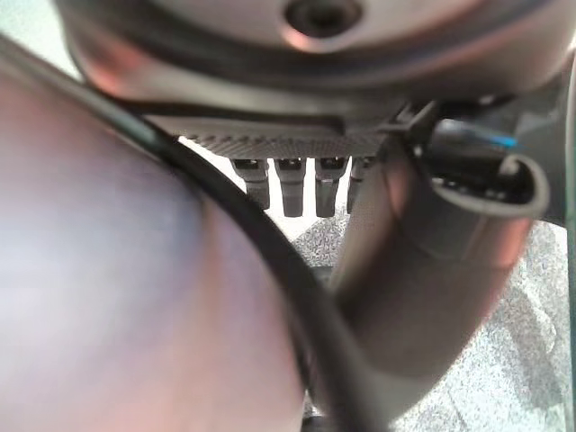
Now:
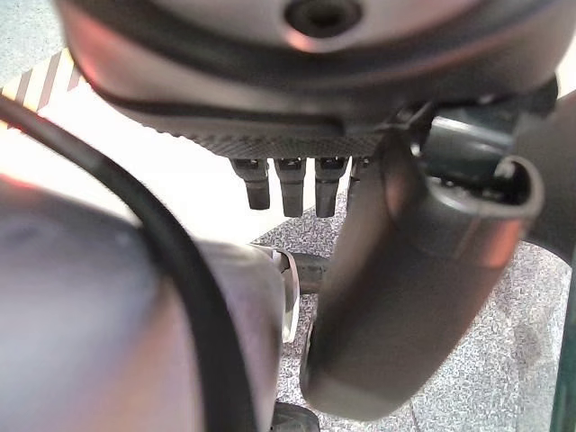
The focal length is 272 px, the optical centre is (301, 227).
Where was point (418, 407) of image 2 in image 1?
[460, 400]
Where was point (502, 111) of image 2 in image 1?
on the gripper
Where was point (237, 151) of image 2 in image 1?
on the gripper
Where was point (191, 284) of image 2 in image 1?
on the gripper
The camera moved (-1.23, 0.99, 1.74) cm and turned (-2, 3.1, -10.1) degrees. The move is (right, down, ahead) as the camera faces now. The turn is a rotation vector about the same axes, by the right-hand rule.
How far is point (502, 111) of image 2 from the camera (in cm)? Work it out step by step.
Match in image 1: it moves with the camera, so can't triangulate
Depth ~ 5.1 cm
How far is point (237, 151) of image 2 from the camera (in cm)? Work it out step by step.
Match in image 1: it moves with the camera, so can't triangulate
Depth ~ 8.5 cm
